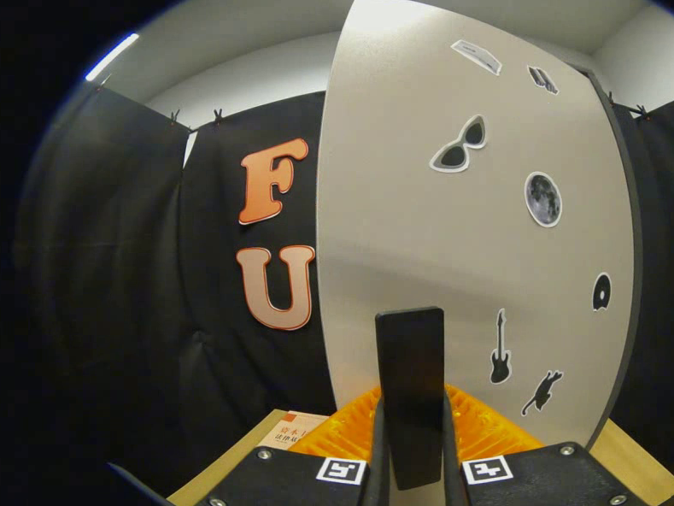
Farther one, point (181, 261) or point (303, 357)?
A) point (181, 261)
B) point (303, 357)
A
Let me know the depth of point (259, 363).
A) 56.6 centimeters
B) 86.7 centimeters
B
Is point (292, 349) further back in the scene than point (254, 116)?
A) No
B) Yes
A
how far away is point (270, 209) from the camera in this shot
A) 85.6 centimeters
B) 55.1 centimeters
A
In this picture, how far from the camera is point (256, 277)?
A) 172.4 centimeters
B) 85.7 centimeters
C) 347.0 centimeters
B
